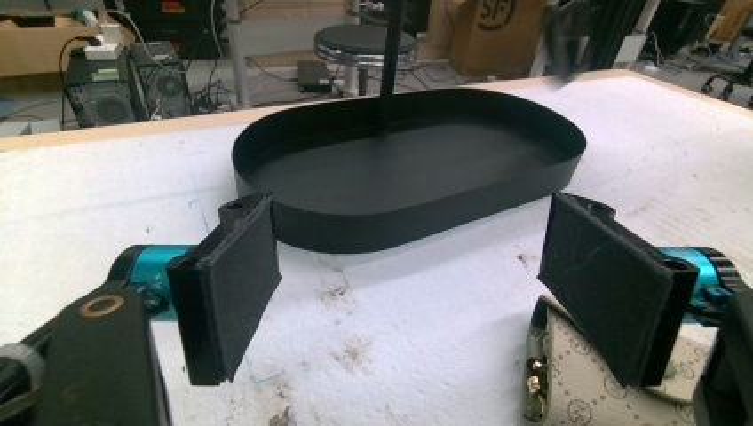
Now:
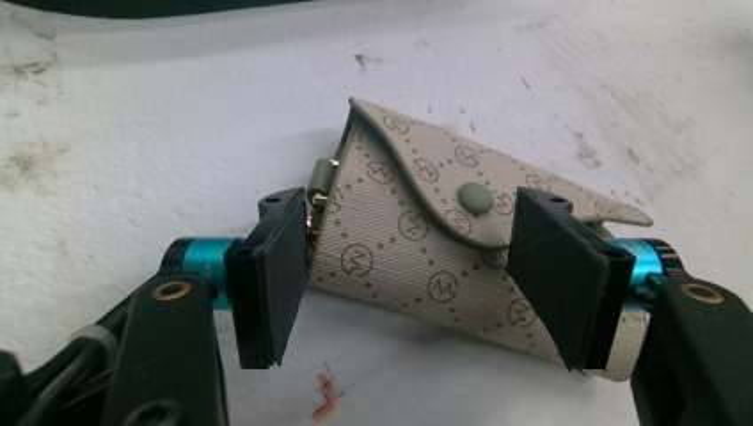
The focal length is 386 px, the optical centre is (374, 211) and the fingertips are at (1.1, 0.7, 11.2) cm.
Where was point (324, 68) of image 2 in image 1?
[500, 268]
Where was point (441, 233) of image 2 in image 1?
[639, 393]
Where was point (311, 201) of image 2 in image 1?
[531, 367]
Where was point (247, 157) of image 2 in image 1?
[473, 339]
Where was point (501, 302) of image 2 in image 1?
out of view
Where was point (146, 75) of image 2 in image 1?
[397, 287]
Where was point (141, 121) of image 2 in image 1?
[403, 320]
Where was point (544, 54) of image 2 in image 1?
[656, 232]
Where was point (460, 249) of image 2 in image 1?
[658, 406]
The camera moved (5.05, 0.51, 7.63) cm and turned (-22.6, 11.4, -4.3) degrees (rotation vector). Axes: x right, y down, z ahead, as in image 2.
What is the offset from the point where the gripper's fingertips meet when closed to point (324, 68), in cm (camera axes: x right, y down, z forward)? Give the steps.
In image 1: (500, 268)
Lens distortion: small
With the camera's turn undone = (500, 268) rotated by (22.6, -11.4, 4.3) degrees = (421, 120)
Parallax in x = 421 − 324 = 97 px
Pixels from centre = 421 − 374 = 47 px
Depth = (focal length × move right − pixels from centre × move ahead) ÷ parallax = (386 × 5.05 − 47 × 7.63) ÷ 97 = (1949.3 − 358.61) ÷ 97 = 1590.69 ÷ 97 = 16.4 cm
Right of the camera = (x − centre x) × depth ÷ focal length = (324 − 374) × 16.4 ÷ 386 = -2.1 cm
Down from the camera = (y − centre y) × depth ÷ focal length = (68 − 211) × 16.4 ÷ 386 = -6.1 cm
From the fingertips = (right, down, depth) − fingertips = (-2.1, -6.1, 16.4) − (1.1, 0.7, 11.2) = (-3.2, -6.8, 5.2) cm
Would the fingertips close on that exact spot? no
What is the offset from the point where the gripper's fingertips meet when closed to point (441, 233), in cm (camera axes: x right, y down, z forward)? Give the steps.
In image 1: (639, 393)
Lens distortion: small
With the camera's turn undone = (639, 393) rotated by (22.6, -11.4, 4.3) degrees = (513, 233)
Parallax in x = 513 − 441 = 72 px
Pixels from centre = 513 − 374 = 139 px
Depth = (focal length × move right − pixels from centre × move ahead) ÷ parallax = (386 × 5.05 − 139 × 7.63) ÷ 72 = (1949.3 − 1060.57) ÷ 72 = 888.73 ÷ 72 = 12.3 cm
Right of the camera = (x − centre x) × depth ÷ focal length = (441 − 374) × 12.3 ÷ 386 = 2.1 cm
Down from the camera = (y − centre y) × depth ÷ focal length = (233 − 211) × 12.3 ÷ 386 = 0.7 cm
From the fingertips = (right, down, depth) − fingertips = (2.1, 0.7, 12.3) − (1.1, 0.7, 11.2) = (1.0, 0.0, 1.1) cm
Would the fingertips close on that exact spot? maybe
